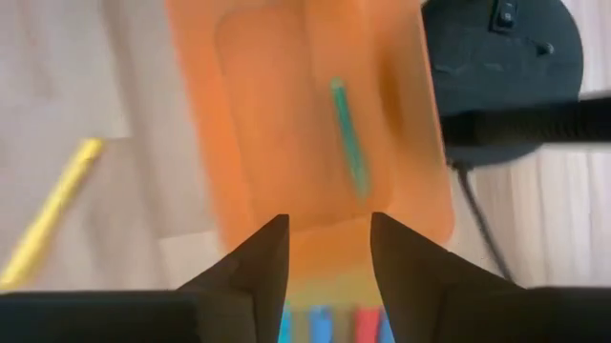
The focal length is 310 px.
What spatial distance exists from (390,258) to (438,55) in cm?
16.2

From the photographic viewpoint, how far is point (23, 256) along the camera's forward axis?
21.7 cm

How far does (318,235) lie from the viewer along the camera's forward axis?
9.15 inches

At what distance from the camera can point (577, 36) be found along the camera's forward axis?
0.198 m

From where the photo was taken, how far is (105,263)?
9.07 inches

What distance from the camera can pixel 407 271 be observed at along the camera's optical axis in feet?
0.253

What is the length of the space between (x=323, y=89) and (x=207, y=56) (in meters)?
0.086

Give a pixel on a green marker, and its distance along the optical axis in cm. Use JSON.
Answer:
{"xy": [350, 151], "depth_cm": 22.6}

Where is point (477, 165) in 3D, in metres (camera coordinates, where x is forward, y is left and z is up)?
(0.216, -0.123, 0.006)

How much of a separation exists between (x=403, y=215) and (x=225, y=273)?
190 millimetres

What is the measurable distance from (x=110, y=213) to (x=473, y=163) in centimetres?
26.4

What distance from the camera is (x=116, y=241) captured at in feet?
0.752

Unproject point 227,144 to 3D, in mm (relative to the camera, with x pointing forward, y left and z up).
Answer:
(226, 55, 22)

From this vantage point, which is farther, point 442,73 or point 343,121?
point 343,121

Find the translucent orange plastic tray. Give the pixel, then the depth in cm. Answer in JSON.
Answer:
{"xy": [285, 143], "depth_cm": 22.8}

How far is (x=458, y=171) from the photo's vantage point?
0.235 meters

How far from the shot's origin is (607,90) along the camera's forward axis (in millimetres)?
236

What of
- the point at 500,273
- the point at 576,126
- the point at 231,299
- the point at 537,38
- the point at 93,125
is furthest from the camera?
the point at 500,273
